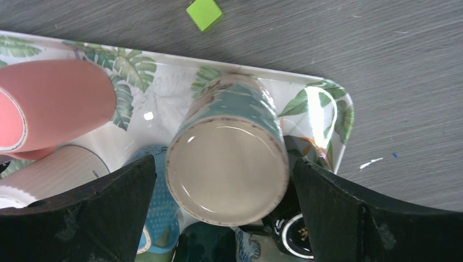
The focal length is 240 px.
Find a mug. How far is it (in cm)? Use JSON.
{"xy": [58, 94], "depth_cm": 19.9}
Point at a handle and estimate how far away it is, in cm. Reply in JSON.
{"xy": [174, 234], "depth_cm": 28.2}
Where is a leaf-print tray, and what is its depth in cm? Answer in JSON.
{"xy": [159, 80], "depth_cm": 26.1}
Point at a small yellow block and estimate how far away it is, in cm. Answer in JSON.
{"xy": [205, 12], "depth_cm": 21.7}
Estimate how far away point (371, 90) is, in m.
0.254
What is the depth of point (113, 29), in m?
0.251
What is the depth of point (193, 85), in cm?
26.1
